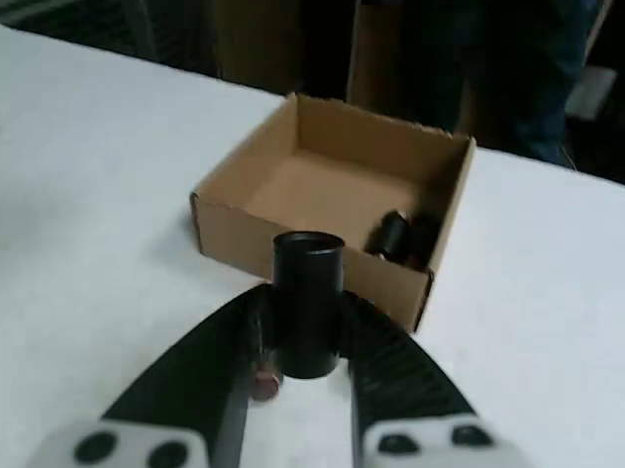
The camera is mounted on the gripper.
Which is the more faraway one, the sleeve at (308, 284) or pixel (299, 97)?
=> Pixel (299, 97), by depth.
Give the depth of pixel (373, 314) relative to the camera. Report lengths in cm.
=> Roughly 12.3 cm from the viewpoint.
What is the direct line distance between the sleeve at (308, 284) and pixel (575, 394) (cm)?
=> That's roughly 21.1 cm.
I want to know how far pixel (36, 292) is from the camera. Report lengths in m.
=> Pixel (36, 292) sits about 0.279 m away.
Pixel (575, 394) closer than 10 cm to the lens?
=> no
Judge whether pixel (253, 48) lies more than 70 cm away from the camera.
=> yes
